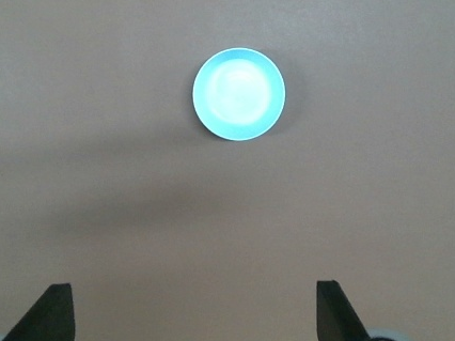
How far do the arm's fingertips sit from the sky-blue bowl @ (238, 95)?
16.8 inches

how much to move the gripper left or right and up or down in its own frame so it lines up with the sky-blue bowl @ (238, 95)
1.5 inches right; 2.8 inches up

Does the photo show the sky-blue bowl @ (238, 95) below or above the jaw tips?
above

